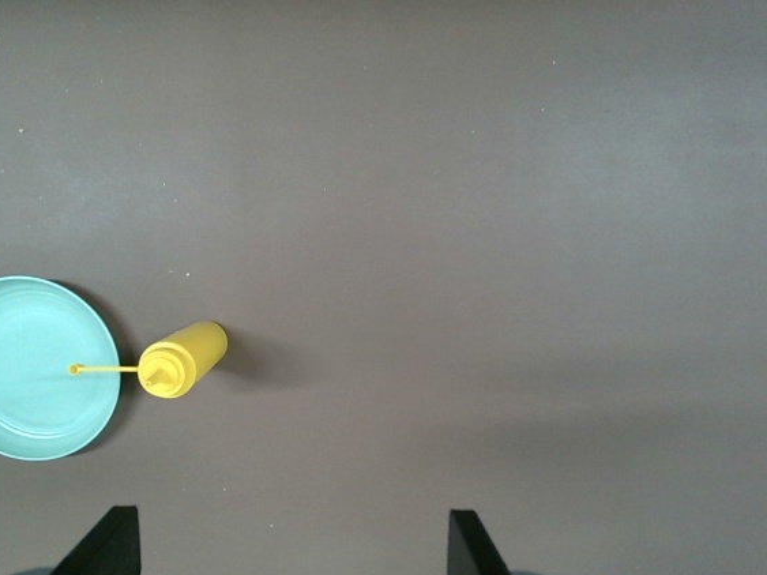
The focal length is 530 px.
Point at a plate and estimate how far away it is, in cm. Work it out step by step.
Location: (8, 341)
Opposite edges: (26, 277), (26, 459)
Size in pixels = 459 − 277 = 182 px
Physical size ≈ 19.7 cm
Distance from the camera = focal length × physical size / size in pixels = 530 × 19.7 / 182 = 57.4 cm
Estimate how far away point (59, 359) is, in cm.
56.7
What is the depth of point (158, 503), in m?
0.595
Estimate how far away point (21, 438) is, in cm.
57.3
